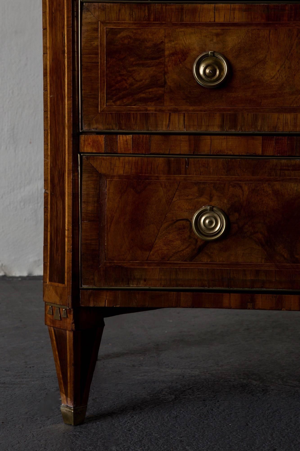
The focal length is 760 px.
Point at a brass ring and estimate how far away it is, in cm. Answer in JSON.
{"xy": [210, 69], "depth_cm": 106.7}
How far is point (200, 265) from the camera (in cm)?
109.1
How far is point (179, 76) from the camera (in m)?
1.08
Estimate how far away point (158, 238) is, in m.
1.09
